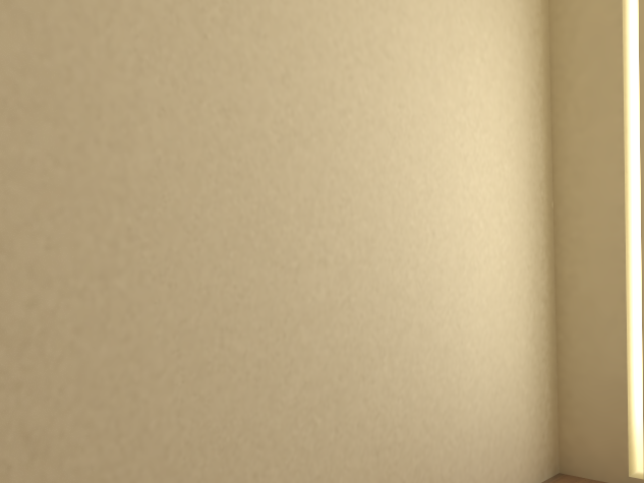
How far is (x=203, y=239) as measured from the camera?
2792 millimetres

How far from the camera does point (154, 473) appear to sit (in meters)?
2.65

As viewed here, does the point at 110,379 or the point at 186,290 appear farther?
the point at 186,290

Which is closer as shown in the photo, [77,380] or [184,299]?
[77,380]

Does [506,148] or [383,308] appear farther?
[506,148]

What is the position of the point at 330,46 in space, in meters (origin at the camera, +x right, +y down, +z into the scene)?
(0.03, -0.68, 3.23)

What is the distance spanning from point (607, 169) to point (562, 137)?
0.89ft

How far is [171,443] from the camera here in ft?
8.84

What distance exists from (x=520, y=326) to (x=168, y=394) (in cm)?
205

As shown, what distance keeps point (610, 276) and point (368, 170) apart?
1505mm

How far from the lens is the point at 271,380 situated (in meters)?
3.01

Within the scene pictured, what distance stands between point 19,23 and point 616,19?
2795 mm

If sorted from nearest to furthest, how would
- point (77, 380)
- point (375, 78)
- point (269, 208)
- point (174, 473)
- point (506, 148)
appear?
point (77, 380) < point (174, 473) < point (269, 208) < point (375, 78) < point (506, 148)

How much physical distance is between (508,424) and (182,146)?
7.24ft

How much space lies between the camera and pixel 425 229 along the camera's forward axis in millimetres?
3658

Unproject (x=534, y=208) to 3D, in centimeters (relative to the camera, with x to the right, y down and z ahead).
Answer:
(98, -15, 429)

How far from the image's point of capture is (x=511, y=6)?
4112 millimetres

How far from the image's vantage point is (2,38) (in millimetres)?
2291

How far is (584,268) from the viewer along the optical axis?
4339mm

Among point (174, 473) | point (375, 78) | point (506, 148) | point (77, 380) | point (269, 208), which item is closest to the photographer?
point (77, 380)

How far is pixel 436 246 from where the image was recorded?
3.72 meters

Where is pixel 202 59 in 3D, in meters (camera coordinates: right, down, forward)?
(-0.37, -0.56, 2.79)

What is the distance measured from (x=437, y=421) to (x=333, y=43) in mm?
1589
